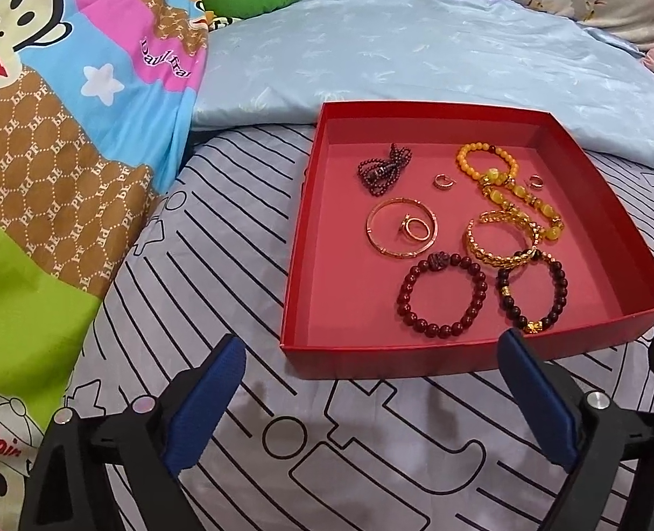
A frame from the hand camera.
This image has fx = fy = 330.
The range from the camera to pixel (167,379) is 0.193 meters.
The range from the camera to pixel (356,239) is 0.246 meters.
The range from the camera to pixel (158,342) is 0.209 meters.
The range from the camera to pixel (443,341) is 0.189 meters.
The range from the camera to pixel (484,471) is 0.140 meters.
The range from the camera to pixel (161,418) is 0.073 meters.
The z-distance from the camera to pixel (581,376) is 0.157 meters.
